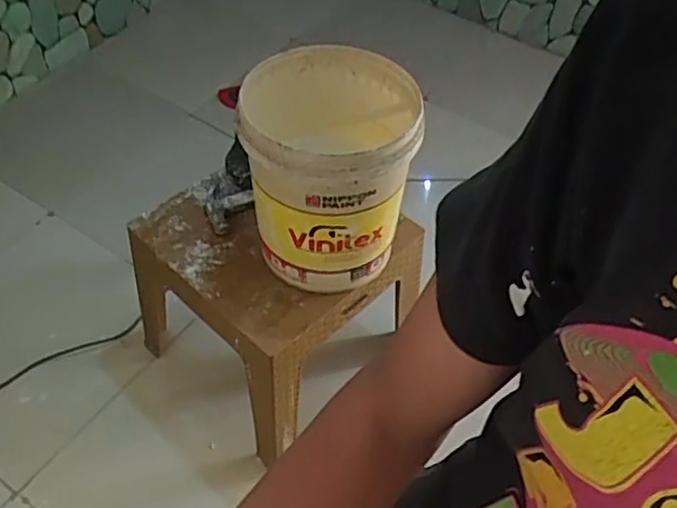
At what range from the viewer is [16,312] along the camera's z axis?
5.843ft

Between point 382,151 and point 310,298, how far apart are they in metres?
0.367

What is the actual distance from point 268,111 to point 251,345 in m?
0.436

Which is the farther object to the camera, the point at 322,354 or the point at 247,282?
the point at 322,354

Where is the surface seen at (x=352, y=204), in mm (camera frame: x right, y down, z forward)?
(23, -83, 1095)

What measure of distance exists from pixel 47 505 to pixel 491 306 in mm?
1372

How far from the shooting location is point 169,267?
127.6 cm

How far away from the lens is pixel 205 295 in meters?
1.256

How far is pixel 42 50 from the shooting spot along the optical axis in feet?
6.469

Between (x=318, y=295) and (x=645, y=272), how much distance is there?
3.511 feet

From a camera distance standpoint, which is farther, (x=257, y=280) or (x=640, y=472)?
(x=257, y=280)

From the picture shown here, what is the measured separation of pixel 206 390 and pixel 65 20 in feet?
3.786

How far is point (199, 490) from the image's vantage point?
57.26 inches

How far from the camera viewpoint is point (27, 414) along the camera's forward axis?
5.040 feet

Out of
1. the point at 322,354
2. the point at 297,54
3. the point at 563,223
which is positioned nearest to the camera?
the point at 563,223

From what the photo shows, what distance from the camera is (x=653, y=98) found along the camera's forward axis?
0.691 ft

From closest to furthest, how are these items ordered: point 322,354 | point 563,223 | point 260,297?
point 563,223
point 260,297
point 322,354

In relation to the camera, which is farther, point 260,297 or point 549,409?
point 260,297

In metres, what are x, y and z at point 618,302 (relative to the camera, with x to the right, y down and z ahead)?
(0.095, 0.016, 0.220)

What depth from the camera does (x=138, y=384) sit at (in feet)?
5.208

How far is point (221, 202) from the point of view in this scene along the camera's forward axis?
136.0 centimetres

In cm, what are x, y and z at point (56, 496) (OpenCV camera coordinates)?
(-59.9, 51.4, 139.8)

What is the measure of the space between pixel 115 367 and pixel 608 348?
1542 mm
